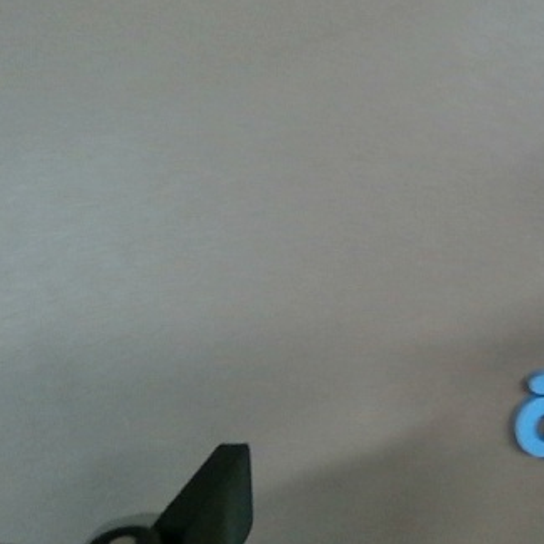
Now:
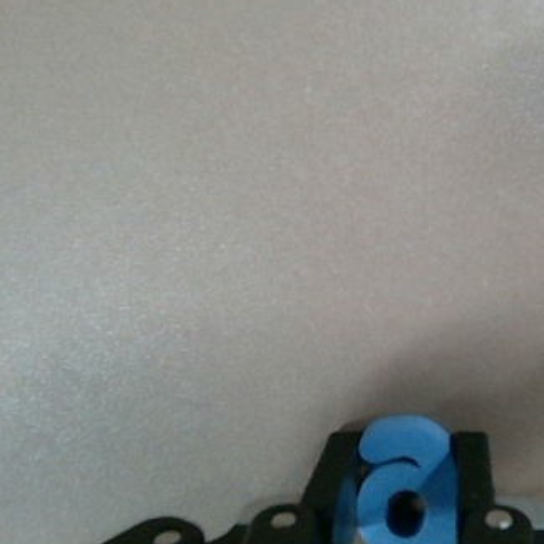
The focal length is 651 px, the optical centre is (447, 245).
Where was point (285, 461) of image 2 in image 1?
[476, 384]
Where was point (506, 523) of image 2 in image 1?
on the gripper
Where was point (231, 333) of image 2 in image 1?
[465, 300]
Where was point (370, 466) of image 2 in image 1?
[533, 395]
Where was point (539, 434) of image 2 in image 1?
out of view
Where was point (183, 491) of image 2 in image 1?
[409, 390]
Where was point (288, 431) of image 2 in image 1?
[483, 366]
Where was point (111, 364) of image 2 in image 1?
[386, 303]
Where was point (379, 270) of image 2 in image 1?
out of view
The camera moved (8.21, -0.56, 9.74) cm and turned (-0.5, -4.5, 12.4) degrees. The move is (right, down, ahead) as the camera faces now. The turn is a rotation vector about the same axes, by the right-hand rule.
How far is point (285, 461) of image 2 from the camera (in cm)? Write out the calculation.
Match in image 1: (476, 384)
Lens distortion: small
Corrected for the turn = (476, 384) rotated by (0.5, 4.5, -12.4) degrees = (556, 364)
Disparity in x = 556 - 285 = 271 px
Pixels from centre = 556 - 447 = 109 px
Depth = (focal length * move right - pixels from centre * move ahead) / disparity = (651 * 8.21 - 109 * 9.74) / 271 = (5344.71 - 1061.66) / 271 = 4283.05 / 271 = 15.8 cm
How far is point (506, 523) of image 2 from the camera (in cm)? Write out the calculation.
Match in image 1: it moves with the camera, so can't triangulate
Depth by eye ~ 11.7 cm
